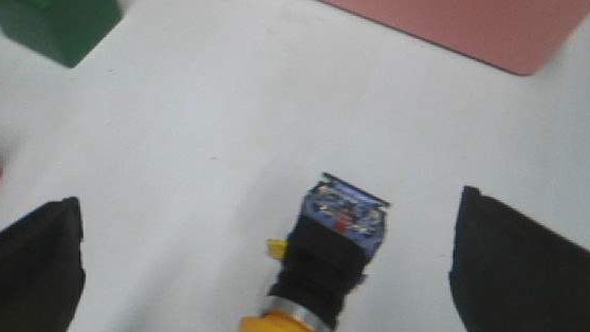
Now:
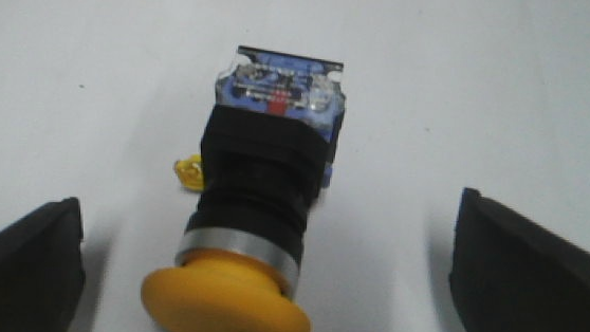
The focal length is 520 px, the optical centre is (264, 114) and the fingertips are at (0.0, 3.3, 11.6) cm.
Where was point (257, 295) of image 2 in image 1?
out of view
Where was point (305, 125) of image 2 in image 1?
[355, 244]
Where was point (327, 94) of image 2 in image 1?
[375, 224]
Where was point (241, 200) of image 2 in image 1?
[305, 285]
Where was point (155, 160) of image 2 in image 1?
[253, 227]
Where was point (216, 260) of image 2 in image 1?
[284, 319]
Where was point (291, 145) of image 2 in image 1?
[343, 256]
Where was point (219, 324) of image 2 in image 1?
out of view
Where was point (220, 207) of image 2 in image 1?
[292, 287]
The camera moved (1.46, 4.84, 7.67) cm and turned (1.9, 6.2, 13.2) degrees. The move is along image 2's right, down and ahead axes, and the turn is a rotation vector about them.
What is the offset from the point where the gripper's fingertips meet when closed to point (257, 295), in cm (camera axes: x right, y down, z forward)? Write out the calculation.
In image 1: out of view, so can't triangulate
Estimated depth ~ 10.1 cm
Right of the camera = (x - centre x) * depth / focal length = (257 - 264) * 10.1 / 520 = -0.1 cm
Down from the camera = (y - centre y) * depth / focal length = (295 - 114) * 10.1 / 520 = 3.5 cm
Offset = (right, down, depth) - fingertips = (-0.1, 3.5, 10.1) - (0.0, 3.3, 11.6) = (-0.1, 0.2, -1.5) cm
Between the fingers? yes
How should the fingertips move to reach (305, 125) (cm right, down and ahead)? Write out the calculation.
In image 1: (355, 244)
Lens distortion: small
Without the rotation = (355, 244) rotated by (-1.9, -6.2, -13.2) degrees = (328, 242)
Disparity in y = 242 - 125 = 117 px
Pixels from centre = 242 - 114 = 128 px
Depth = (focal length * move down - pixels from centre * move ahead) / disparity = (520 * 4.84 - 128 * 7.67) / 117 = (2516.8 - 981.76) / 117 = 1535.04 / 117 = 13.1 cm
Right of the camera = (x - centre x) * depth / focal length = (305 - 264) * 13.1 / 520 = 1.0 cm
Down from the camera = (y - centre y) * depth / focal length = (125 - 114) * 13.1 / 520 = 0.3 cm
Offset = (right, down, depth) - fingertips = (1.0, 0.3, 13.1) - (0.0, 3.3, 11.6) = (1.0, -3.0, 1.5) cm
Between the fingers? no
